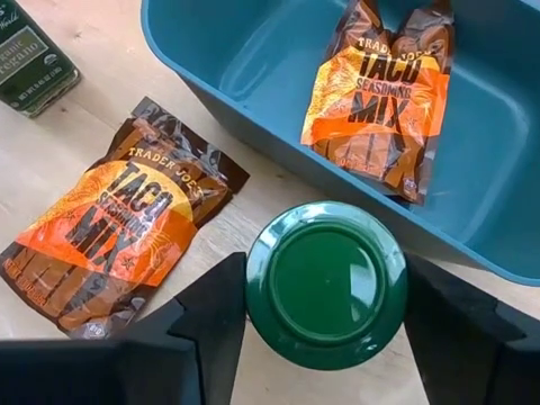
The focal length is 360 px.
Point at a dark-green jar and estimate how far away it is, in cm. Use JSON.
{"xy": [326, 288], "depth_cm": 9.2}
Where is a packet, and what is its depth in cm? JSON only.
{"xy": [87, 263], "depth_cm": 18.6}
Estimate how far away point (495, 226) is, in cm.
19.6
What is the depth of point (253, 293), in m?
0.093
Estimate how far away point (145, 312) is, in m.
0.195
